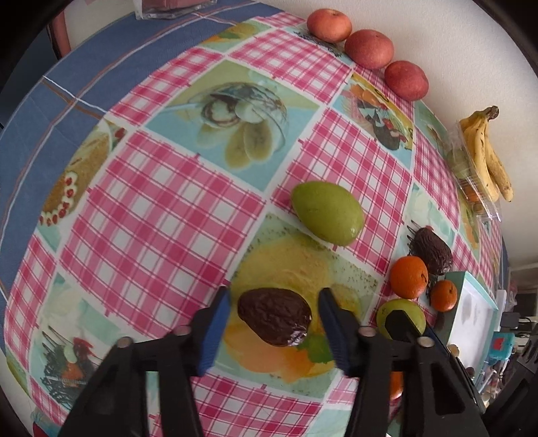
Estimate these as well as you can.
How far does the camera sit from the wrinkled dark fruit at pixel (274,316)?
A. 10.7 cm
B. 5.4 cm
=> A
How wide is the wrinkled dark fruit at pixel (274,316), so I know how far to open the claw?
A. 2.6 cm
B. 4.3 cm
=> B
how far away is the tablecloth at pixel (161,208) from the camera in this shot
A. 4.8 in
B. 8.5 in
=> A
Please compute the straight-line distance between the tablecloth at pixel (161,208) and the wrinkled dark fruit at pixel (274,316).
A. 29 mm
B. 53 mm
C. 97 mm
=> C
